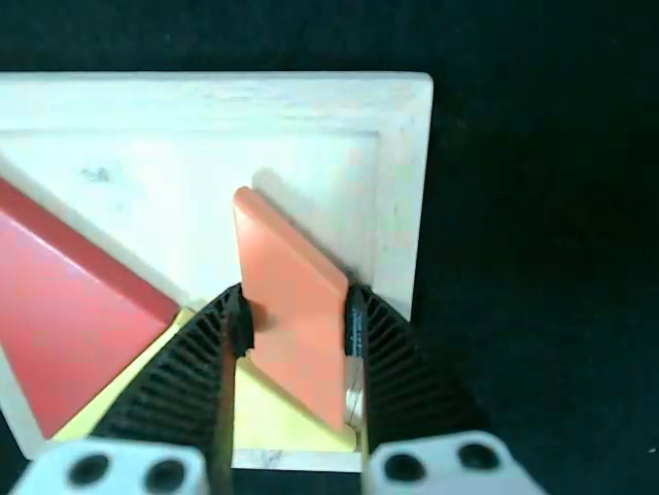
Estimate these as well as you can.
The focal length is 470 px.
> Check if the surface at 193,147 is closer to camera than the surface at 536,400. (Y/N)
Y
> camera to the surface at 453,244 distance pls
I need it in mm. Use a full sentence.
The camera sees the surface at 453,244 at a depth of 118 millimetres.
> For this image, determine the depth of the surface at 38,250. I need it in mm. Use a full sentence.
The estimated depth of the surface at 38,250 from the camera is 113 millimetres.
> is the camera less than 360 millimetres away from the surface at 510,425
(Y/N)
Y
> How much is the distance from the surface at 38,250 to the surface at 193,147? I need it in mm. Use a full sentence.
The direct distance between the surface at 38,250 and the surface at 193,147 works out to 46 millimetres.
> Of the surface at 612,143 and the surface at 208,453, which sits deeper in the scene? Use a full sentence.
Of the surface at 612,143 and the surface at 208,453, the more distant from the viewpoint is the surface at 612,143.
